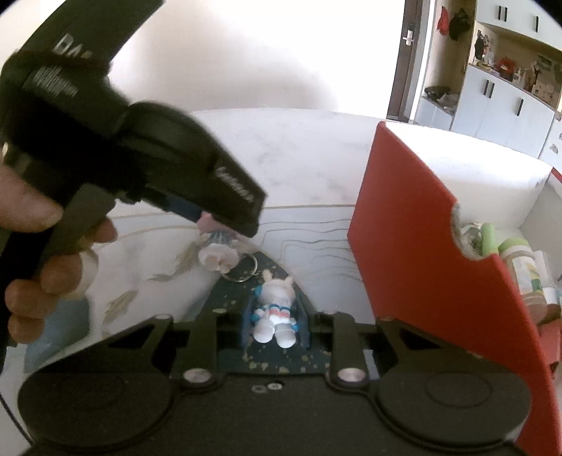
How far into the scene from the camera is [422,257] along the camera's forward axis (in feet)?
0.364

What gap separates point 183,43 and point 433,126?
2.367 metres

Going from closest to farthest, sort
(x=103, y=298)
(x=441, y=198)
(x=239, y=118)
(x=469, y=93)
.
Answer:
1. (x=441, y=198)
2. (x=103, y=298)
3. (x=239, y=118)
4. (x=469, y=93)

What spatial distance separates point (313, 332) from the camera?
3.81 inches

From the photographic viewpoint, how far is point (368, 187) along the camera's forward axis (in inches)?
6.66

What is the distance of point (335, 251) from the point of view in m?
0.209

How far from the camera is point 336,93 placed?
38.47 inches

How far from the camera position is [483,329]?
68 millimetres

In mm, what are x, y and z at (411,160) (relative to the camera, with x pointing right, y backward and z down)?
(68, -115, -41)

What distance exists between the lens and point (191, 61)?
81.2cm

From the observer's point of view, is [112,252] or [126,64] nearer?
[112,252]

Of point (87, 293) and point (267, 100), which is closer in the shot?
point (87, 293)

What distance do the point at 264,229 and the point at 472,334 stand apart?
17.7 cm

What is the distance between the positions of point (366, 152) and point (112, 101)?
0.330m

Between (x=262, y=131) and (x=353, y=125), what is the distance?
160mm

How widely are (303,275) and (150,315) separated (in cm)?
11.5

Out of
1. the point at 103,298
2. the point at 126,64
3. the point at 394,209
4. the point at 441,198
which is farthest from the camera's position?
the point at 126,64

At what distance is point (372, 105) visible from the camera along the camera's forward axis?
1.019m

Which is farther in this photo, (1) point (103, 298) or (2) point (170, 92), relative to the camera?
(2) point (170, 92)

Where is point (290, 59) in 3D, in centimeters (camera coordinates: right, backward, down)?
(5.8, -85.5, -72.2)

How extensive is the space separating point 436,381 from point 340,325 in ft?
0.139

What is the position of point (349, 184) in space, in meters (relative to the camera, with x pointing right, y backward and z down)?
(0.081, -0.275, -0.063)

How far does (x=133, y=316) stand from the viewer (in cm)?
16.1
